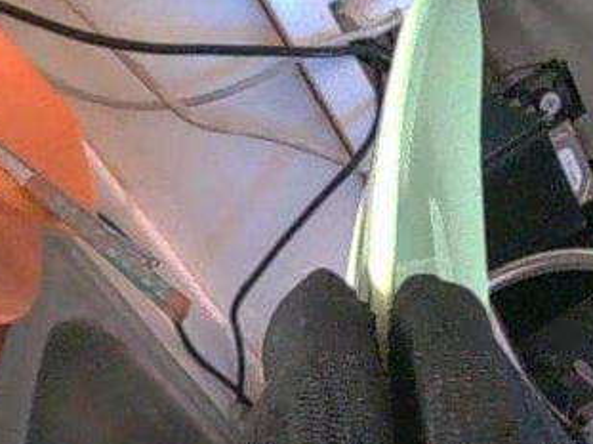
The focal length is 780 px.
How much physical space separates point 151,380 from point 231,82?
22.2cm

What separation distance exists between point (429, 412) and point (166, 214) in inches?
21.91

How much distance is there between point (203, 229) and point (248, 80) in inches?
5.02

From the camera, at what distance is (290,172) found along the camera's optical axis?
0.618m

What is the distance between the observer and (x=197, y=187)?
1.994 feet

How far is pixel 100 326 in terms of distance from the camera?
49.8 cm

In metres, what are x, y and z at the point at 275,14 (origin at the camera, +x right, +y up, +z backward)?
(-0.015, 0.146, -0.555)

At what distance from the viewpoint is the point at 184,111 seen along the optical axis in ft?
1.744

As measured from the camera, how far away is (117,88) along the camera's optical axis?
55.4 cm

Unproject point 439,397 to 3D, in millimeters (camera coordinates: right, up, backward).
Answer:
(13, -16, -68)

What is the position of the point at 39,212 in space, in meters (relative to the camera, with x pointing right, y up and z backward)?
(-0.104, 0.003, -0.314)

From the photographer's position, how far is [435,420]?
66mm

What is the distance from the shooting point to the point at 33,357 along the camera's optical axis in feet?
1.260

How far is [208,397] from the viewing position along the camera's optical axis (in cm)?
60.9

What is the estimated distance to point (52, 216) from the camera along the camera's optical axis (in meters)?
0.317
